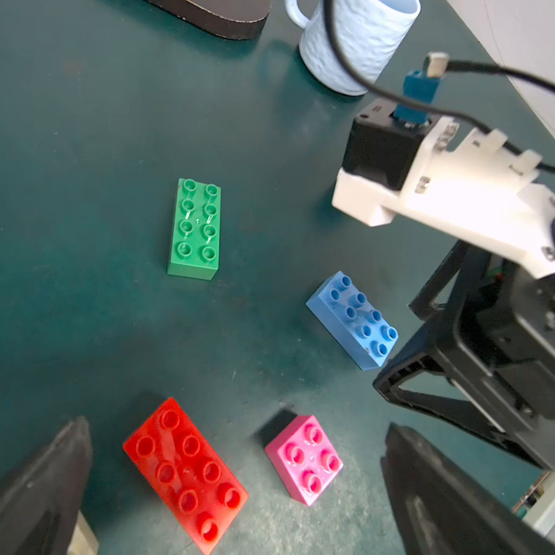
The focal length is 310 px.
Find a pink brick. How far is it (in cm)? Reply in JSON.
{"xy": [302, 453], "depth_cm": 17.3}
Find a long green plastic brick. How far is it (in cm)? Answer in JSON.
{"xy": [194, 261], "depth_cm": 20.1}
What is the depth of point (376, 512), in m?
0.195
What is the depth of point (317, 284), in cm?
24.7
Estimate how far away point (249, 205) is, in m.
0.255
